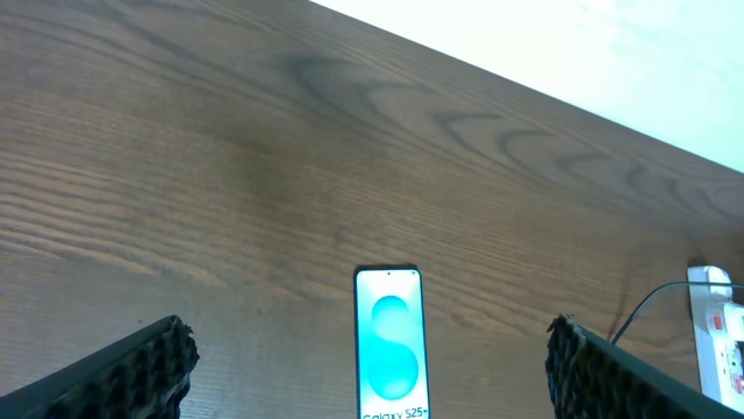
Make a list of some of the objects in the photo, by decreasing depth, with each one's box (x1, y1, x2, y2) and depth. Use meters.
- white power strip: [687, 265, 744, 413], 0.515 m
- smartphone: [353, 265, 430, 419], 0.378 m

